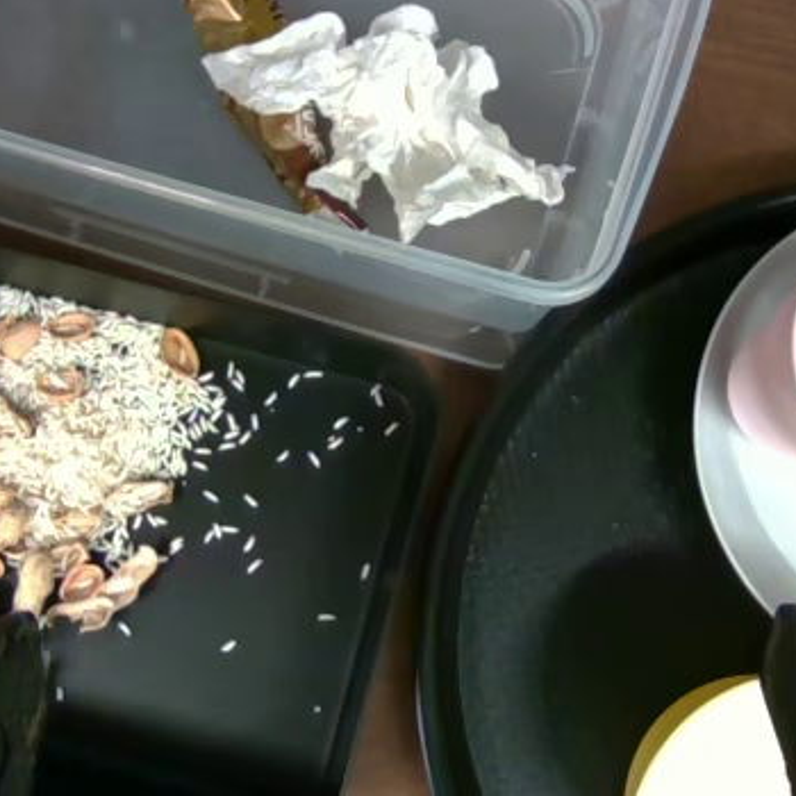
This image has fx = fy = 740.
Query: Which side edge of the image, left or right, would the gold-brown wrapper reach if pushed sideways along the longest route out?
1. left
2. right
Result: 2
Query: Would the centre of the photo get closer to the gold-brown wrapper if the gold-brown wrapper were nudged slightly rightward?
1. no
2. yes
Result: 2
